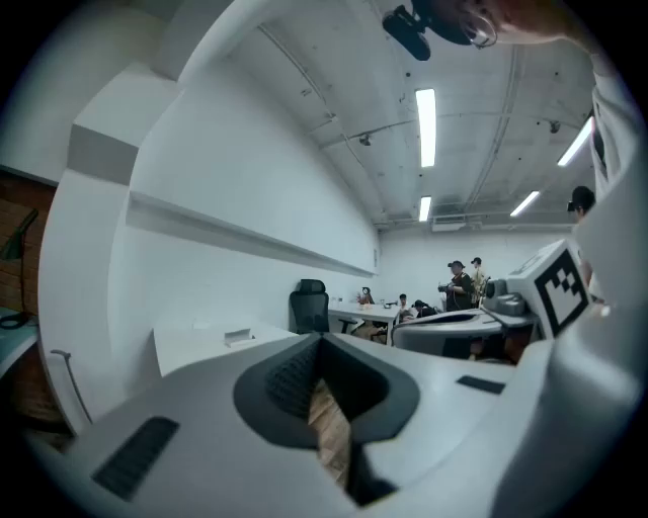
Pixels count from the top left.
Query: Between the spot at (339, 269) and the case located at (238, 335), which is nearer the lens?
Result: The case located at (238, 335).
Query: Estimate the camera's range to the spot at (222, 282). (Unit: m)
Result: 0.995 meters.
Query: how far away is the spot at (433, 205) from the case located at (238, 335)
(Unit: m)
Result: 5.053 meters.
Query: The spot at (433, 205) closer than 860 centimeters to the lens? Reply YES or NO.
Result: YES.
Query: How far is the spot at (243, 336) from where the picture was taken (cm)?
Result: 75.8 centimeters.
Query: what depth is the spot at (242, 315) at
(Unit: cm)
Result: 110.7 centimeters.
